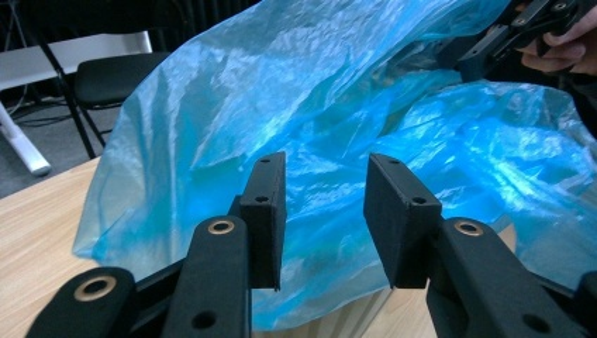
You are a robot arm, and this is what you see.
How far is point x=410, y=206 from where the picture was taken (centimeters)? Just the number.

7.4

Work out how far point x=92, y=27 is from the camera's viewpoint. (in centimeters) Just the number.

88.7

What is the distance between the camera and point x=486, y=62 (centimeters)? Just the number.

22.7

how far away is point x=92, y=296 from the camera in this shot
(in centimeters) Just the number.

5.2

